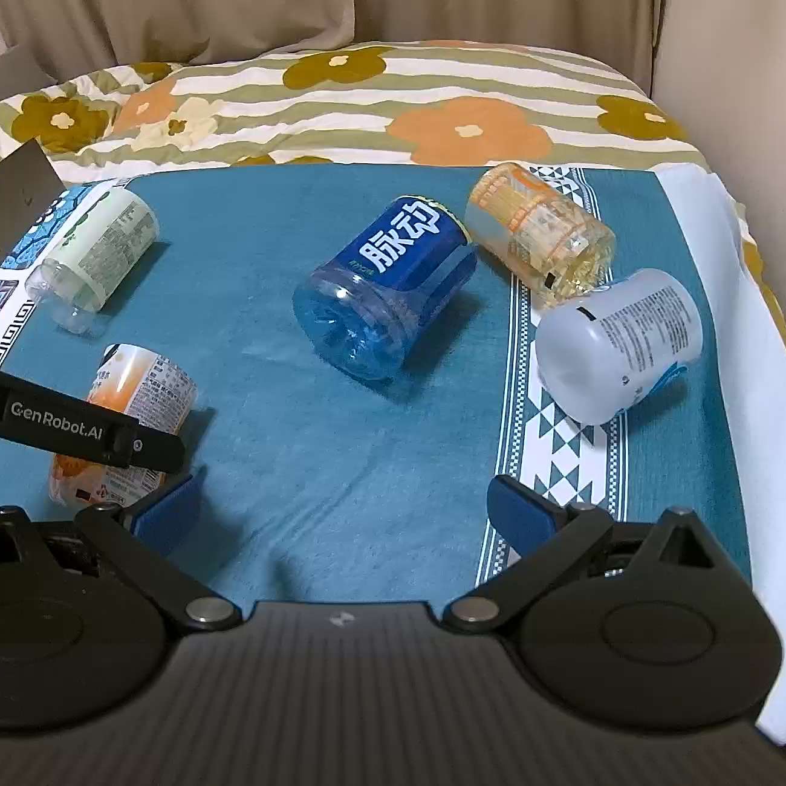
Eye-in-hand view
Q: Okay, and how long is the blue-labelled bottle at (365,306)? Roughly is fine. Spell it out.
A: Ten centimetres
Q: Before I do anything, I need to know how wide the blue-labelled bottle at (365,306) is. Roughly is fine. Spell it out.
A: Six centimetres
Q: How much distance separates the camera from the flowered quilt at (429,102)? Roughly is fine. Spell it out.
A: Seventy-six centimetres
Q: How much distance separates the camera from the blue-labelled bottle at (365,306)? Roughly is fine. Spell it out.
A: Twenty centimetres
